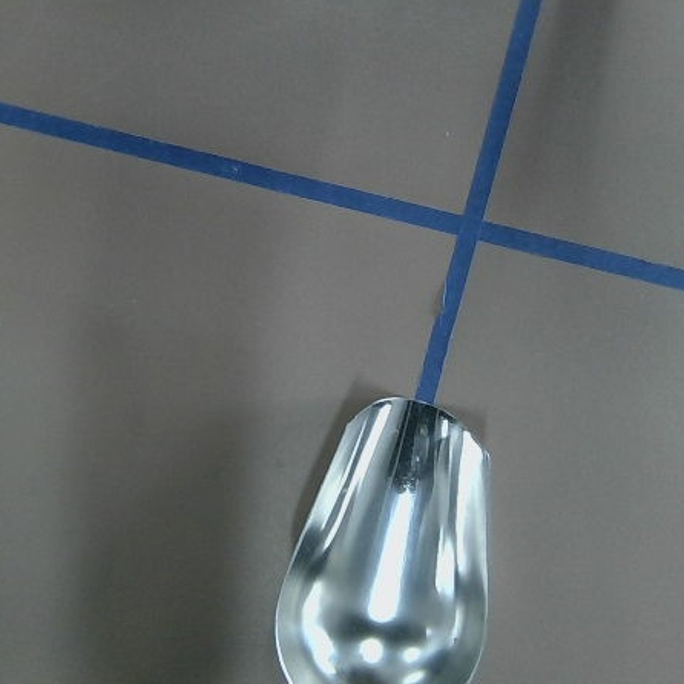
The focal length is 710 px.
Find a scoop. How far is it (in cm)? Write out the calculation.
Position in the image: (385, 591)
Edges: (299, 539), (486, 543)
Size in pixels = sqrt((486 - 299)^2 + (543 - 539)^2) = 187 px
True size: about 9.1 cm
Depth = focal length * true size / size in pixels = 710 * 9.1 / 187 = 34.6 cm
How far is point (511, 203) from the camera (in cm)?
34.8
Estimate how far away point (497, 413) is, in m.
0.356
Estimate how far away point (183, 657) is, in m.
0.368
